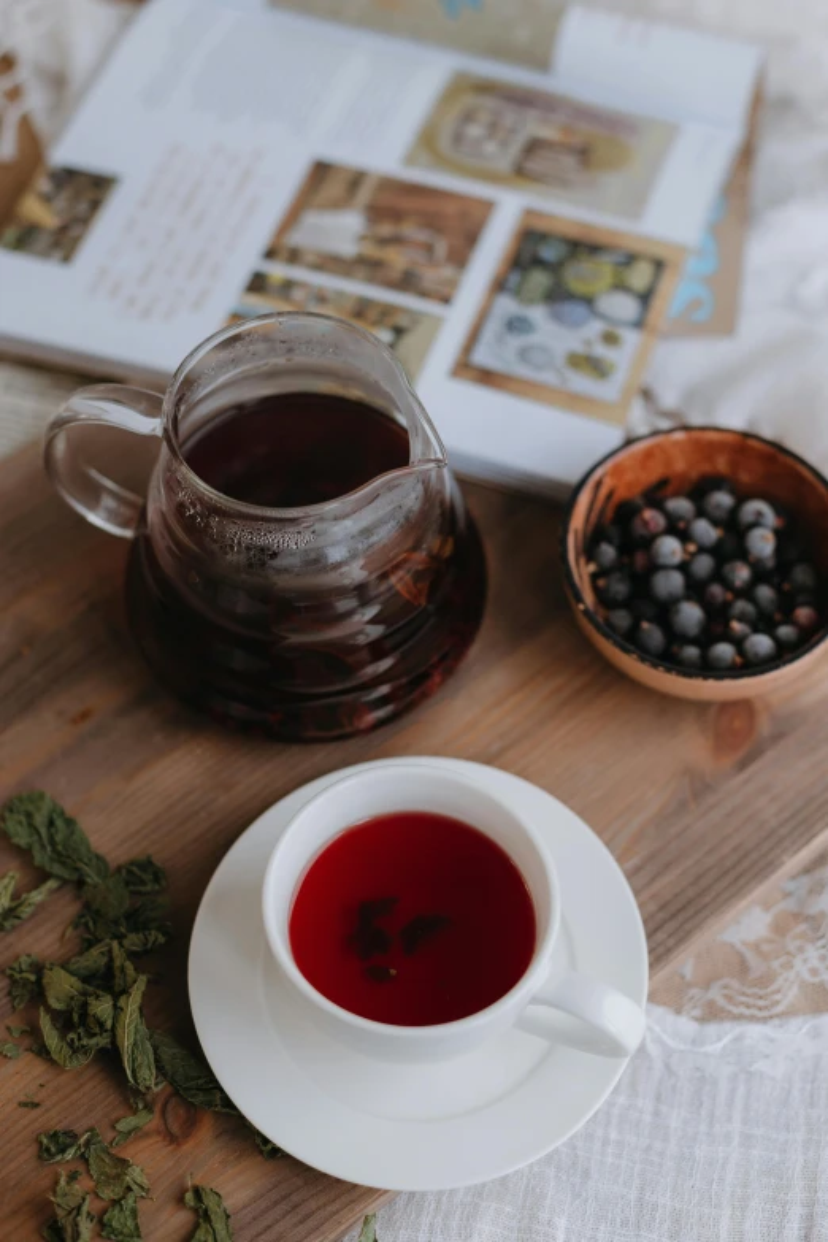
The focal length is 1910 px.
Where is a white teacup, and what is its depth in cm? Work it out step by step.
Position in the image: (533, 860)
Edges: (299, 812), (628, 1054)
Size in pixels = √((628 − 299)² + (1054 − 812)²) = 408 px
Actual size ≈ 12.3 cm
Distance from the camera = focal length × actual size / size in pixels = 1910 × 12.3 / 408 = 57.6 cm
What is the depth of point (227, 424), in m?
0.669
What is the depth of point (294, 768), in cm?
67.0
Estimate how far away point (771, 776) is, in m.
0.667
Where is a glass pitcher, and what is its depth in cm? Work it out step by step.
Position in the image: (292, 565)
Edges: (175, 375), (406, 708)
Size in pixels = √((406 − 175)² + (708 − 375)²) = 405 px
Actual size ≈ 13.7 cm
Distance from the camera = focal length × actual size / size in pixels = 1910 × 13.7 / 405 = 64.6 cm
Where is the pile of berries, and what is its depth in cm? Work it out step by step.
Position in the image: (706, 579)
Edges: (590, 551), (822, 608)
Size in pixels = √((822 − 590)² + (608 − 551)²) = 239 px
Actual size ≈ 8.5 cm
Distance from the camera = focal length × actual size / size in pixels = 1910 × 8.5 / 239 = 67.9 cm
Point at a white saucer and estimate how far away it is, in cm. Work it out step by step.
Position in the image: (398, 1098)
Edges: (205, 1050), (646, 993)
Size in pixels = √((646 − 205)² + (1050 − 993)²) = 445 px
Actual size ≈ 14.0 cm
Distance from the camera = focal length × actual size / size in pixels = 1910 × 14.0 / 445 = 60.1 cm
